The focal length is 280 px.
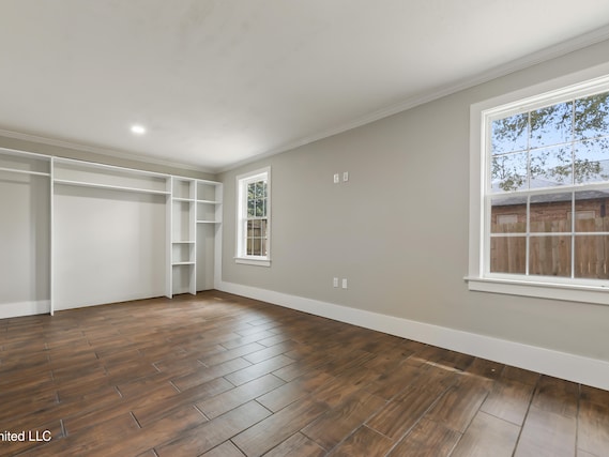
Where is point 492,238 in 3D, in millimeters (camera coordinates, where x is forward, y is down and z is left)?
(2645, 89, -1728)

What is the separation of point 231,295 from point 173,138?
2872mm

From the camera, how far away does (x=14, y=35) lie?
2015 mm

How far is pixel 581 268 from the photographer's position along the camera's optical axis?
2.25 meters

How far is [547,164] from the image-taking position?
2.42m

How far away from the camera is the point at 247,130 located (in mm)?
3807

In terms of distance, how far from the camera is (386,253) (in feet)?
10.7

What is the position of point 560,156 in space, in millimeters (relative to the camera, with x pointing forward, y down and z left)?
(2358, -585, -2085)

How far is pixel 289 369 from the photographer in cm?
232

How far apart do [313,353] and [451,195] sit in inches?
79.3

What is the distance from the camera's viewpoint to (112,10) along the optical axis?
5.89 ft

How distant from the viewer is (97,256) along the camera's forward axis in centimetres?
453

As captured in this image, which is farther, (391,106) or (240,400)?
(391,106)

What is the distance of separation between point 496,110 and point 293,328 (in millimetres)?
3022

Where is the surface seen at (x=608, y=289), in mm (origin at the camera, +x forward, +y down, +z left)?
(2047, 431, -2144)

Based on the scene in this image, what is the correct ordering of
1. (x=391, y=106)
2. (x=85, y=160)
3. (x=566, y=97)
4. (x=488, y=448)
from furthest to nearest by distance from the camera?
1. (x=85, y=160)
2. (x=391, y=106)
3. (x=566, y=97)
4. (x=488, y=448)

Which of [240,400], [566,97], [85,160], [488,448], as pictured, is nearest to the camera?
[488,448]

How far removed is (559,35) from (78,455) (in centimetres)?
395

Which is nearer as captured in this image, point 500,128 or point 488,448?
point 488,448

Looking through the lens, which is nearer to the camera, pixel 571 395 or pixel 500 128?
pixel 571 395

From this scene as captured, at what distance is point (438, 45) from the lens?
2.19 m

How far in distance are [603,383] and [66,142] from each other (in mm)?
6533

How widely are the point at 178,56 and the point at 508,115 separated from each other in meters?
2.88
